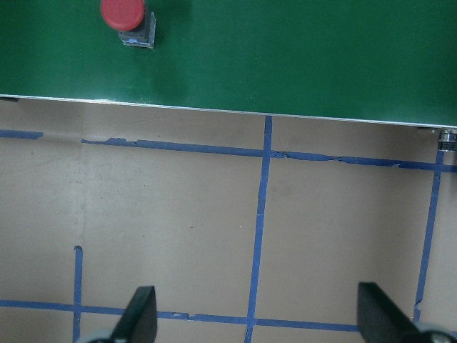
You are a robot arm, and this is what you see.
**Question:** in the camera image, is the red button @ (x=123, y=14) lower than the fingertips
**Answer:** no

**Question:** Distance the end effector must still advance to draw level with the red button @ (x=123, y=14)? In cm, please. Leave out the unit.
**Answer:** 16.1

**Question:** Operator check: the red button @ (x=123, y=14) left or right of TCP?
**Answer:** left

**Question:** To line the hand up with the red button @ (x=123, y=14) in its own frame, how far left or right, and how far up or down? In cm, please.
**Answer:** left: 10.9, up: 18.3

